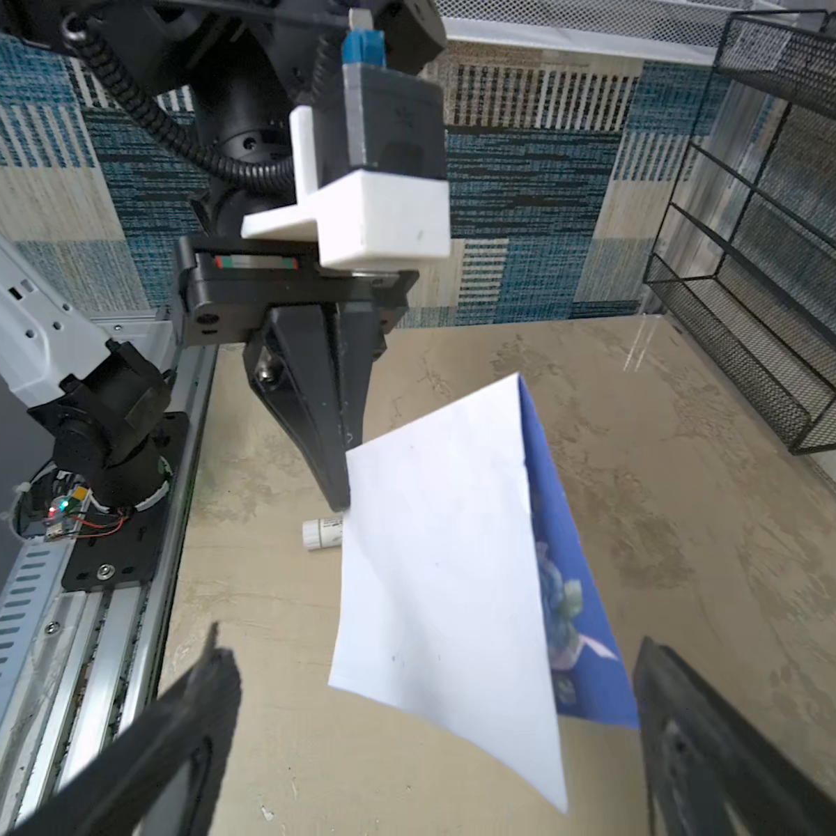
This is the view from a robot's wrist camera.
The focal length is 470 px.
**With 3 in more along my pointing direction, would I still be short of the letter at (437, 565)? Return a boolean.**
False

